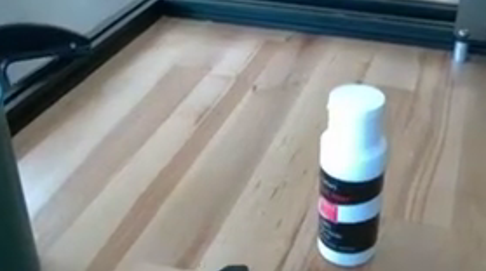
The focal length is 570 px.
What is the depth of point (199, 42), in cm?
54.9
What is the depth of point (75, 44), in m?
0.474
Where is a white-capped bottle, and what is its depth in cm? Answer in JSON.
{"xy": [352, 139], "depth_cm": 26.8}
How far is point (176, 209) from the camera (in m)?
0.355
